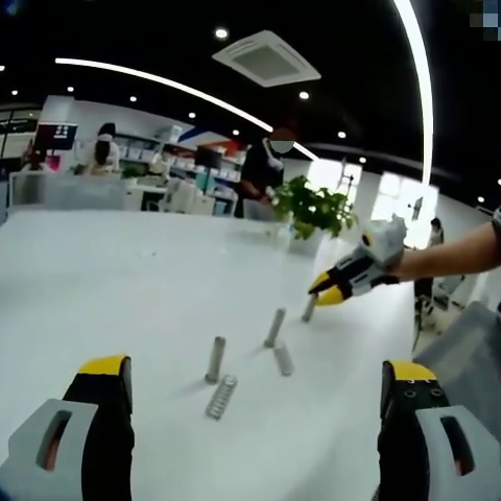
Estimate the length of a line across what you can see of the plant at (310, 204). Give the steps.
Real span ≈ 31.9 cm
Edges: (292, 179), (335, 237)
Apparent span = √((335 - 292)² + (237 - 179)²) = 72 px
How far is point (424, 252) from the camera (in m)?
0.324
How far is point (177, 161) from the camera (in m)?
4.521
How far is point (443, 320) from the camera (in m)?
2.533
